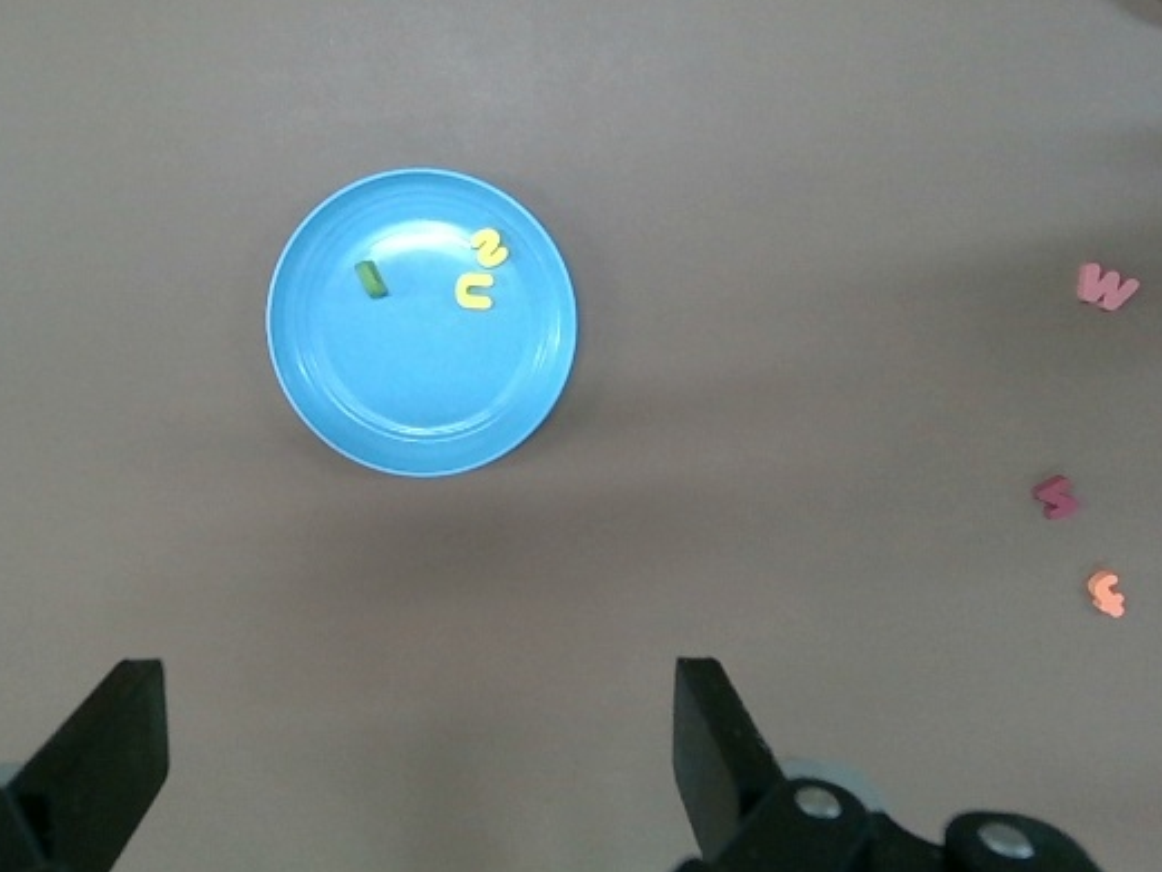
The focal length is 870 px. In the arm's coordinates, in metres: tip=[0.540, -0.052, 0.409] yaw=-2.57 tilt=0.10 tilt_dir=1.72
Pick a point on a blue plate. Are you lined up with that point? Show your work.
Blue plate: at (418, 380)
Spot straight below the gripper: (488, 333)
Gap right in the picture ≈ -0.047 m
Gap up in the picture ≈ -0.030 m
Picture right, in the arm's axes = (cos(yaw), sin(yaw)) = (cos(-2.57), sin(-2.57)) = (-0.841, -0.541)
Picture up, in the arm's axes = (-sin(yaw), cos(yaw)) = (0.541, -0.841)
Move = gap right × picture right + gap up × picture up = -0.047 × (-0.841, -0.541) + (-0.030) × (0.541, -0.841) = (0.023, 0.051) m
Goal = tip + move = (0.540, -0.052) + (0.023, 0.051) = (0.563, -0.001) m
Length of the move = √(0.023² + 0.051²) = 0.056 m
Lined up (within 0.02 m)? 0.056 ≥ 0.02, so no
